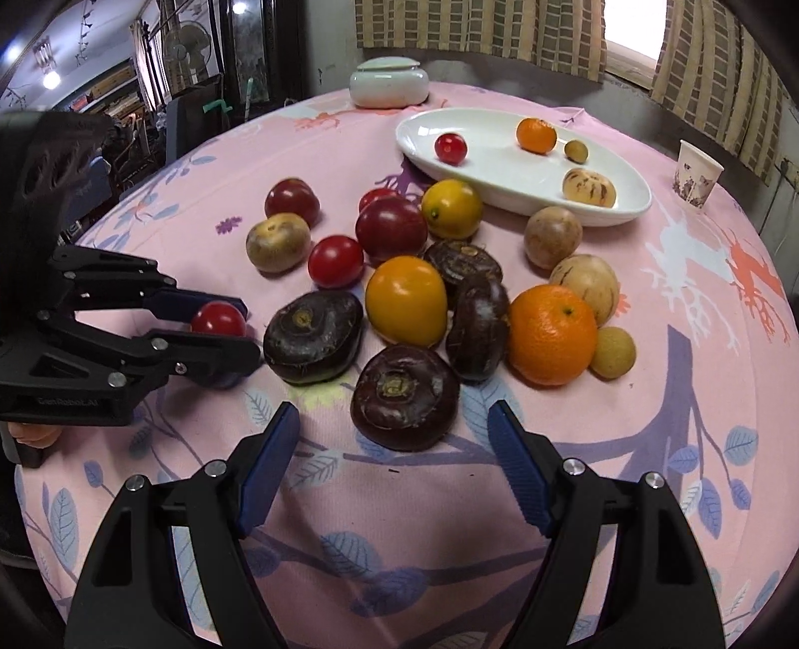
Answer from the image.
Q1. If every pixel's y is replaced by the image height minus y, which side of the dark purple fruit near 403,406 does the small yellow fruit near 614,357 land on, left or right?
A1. Right

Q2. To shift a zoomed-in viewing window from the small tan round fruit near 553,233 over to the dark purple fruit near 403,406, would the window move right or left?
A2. Left

